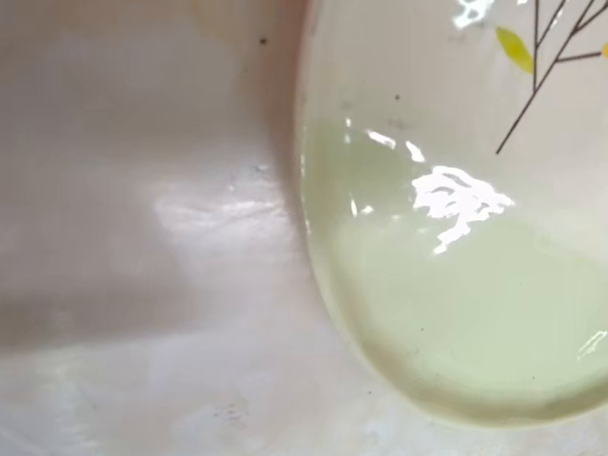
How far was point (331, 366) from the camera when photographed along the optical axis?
143 millimetres

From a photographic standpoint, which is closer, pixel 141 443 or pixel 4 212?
pixel 4 212

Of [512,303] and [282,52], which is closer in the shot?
[282,52]

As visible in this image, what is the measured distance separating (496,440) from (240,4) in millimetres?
169

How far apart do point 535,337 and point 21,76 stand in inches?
5.93

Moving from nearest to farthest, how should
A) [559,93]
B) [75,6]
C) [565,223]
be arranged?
[75,6]
[559,93]
[565,223]

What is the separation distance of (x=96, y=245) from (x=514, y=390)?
0.458 ft

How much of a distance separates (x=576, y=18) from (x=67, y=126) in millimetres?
109

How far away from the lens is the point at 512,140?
11.9 cm

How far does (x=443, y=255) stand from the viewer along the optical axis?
0.432ft

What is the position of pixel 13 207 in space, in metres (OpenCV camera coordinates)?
(-0.050, -0.003, 0.106)

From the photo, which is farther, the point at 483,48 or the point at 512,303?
the point at 512,303

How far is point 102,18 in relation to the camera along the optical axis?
0.094 m

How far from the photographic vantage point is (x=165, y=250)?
0.380 ft

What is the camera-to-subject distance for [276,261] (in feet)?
0.402

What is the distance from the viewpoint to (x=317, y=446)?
0.157 metres

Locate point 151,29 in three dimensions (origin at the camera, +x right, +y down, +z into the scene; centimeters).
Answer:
(-2.5, -3.2, 9.6)

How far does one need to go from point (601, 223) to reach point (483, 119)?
0.198ft

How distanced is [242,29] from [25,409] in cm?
9.2

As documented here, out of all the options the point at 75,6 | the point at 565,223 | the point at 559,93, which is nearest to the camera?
the point at 75,6

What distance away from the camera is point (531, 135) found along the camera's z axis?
0.393 ft

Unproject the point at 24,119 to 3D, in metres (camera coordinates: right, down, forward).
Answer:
(-0.046, -0.017, 0.099)

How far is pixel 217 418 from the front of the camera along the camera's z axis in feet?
0.465
